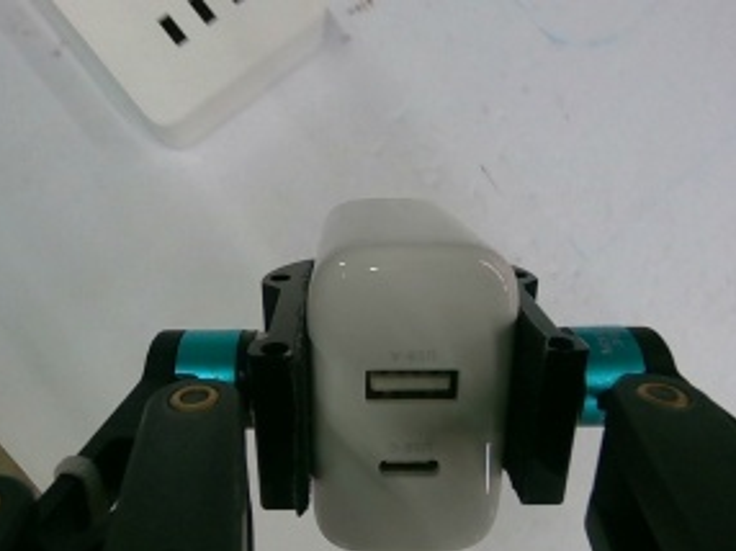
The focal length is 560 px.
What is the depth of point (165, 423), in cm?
6.9
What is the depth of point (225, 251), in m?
0.24
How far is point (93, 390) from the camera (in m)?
0.23
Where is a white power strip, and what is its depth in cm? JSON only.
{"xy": [194, 55], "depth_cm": 21.3}
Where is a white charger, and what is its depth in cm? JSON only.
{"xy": [413, 289], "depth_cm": 8.8}
